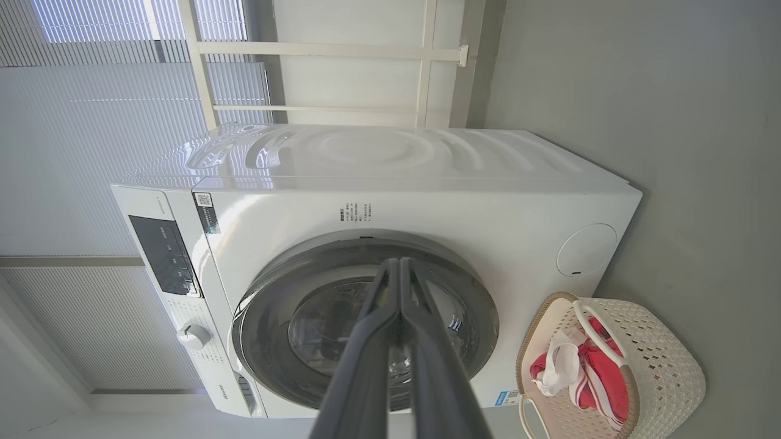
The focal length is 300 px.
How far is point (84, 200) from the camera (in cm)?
126.1
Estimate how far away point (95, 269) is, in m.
1.40
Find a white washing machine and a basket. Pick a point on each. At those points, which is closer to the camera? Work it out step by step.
White washing machine: at (275, 208), depth ~ 41.3 cm
Basket: at (660, 367), depth ~ 34.3 cm
Depths: 34.3 < 41.3
Closer to the camera: basket
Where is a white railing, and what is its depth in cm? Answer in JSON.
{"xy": [427, 53], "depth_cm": 101.6}
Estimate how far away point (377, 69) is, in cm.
107.9
